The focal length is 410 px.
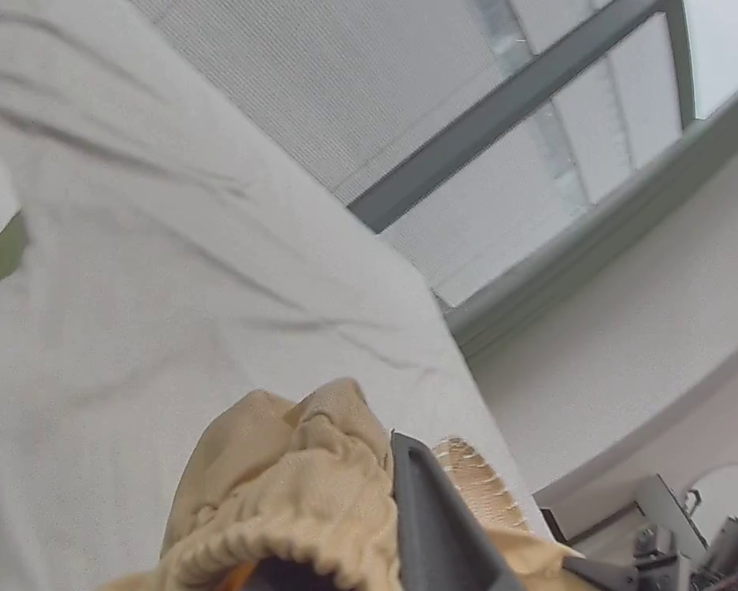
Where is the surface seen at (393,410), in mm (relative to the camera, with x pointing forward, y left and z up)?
(716, -42, -204)

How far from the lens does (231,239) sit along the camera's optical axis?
0.592 metres

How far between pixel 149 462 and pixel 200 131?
2.021 feet

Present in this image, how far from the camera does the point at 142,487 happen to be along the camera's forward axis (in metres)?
0.281

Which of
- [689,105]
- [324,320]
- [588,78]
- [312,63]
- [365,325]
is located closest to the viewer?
[324,320]

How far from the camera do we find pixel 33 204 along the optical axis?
12.16 inches

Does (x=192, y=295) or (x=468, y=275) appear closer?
(x=192, y=295)

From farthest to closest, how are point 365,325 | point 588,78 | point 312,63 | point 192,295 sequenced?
point 588,78 > point 312,63 > point 365,325 > point 192,295

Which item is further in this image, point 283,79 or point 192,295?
point 283,79

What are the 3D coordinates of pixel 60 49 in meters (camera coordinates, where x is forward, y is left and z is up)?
(0.428, 0.450, 0.334)

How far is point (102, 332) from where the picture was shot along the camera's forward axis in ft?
1.058

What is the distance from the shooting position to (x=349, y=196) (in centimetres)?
151.1

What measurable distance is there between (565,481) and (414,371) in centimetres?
145.2

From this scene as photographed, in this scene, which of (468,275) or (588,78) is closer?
(588,78)

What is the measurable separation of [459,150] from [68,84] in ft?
4.059

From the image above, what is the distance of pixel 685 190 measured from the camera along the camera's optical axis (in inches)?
68.55

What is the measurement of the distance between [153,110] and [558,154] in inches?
59.93

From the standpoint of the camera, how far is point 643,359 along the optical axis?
169.9 centimetres

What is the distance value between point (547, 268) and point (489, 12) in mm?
1147

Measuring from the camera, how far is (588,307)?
6.345 ft

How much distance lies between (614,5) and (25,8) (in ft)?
5.959

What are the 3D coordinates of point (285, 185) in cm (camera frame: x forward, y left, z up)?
(94.7, 20.3, 26.2)

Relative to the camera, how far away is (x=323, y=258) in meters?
0.880
